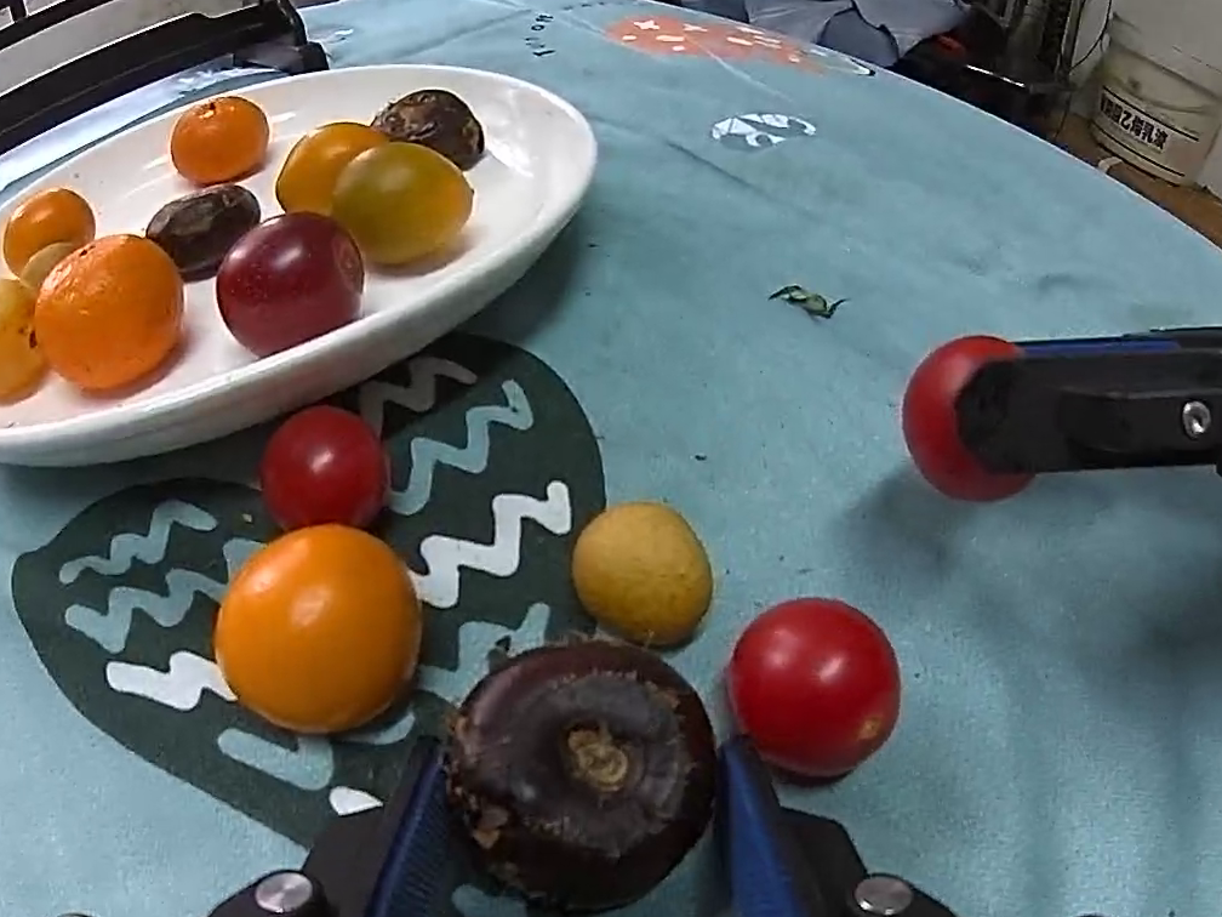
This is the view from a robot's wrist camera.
Input: hey which is further back, the orange fruit at x=321, y=610 or the white plate at x=536, y=167
Output: The white plate.
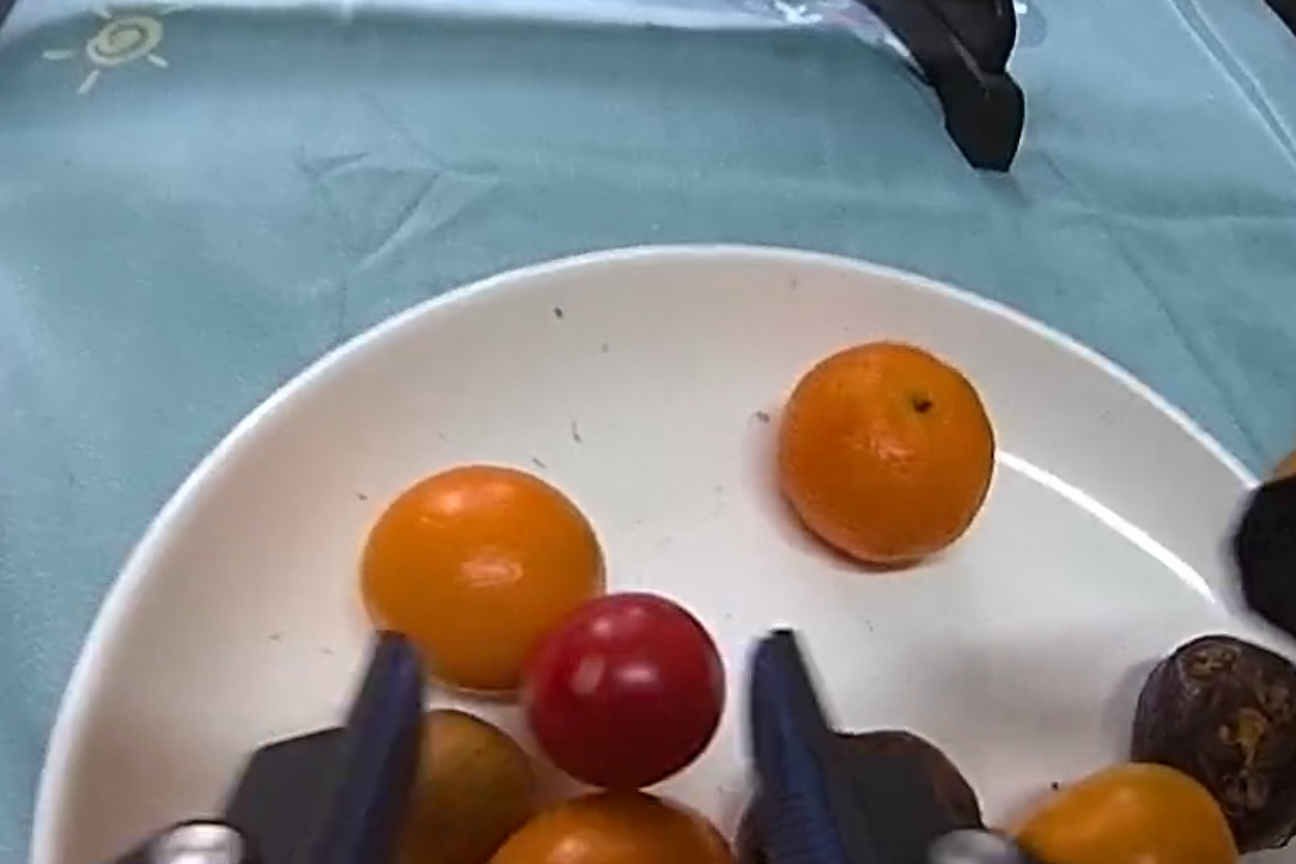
Input: hey which is further back, the teal cloth at x=216, y=156 or the white plate at x=632, y=379
Output: The teal cloth.
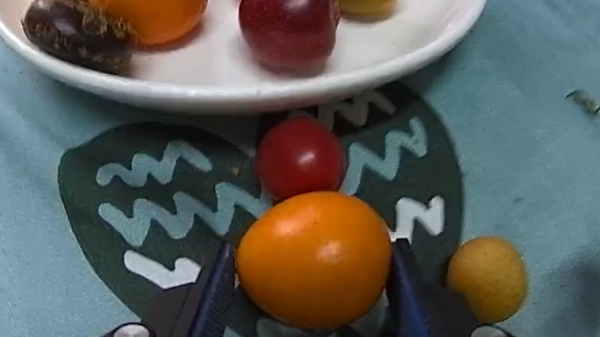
Input: hey which is further back, the white plate at x=209, y=72 or the round orange tomato at x=314, y=260
Output: The white plate.
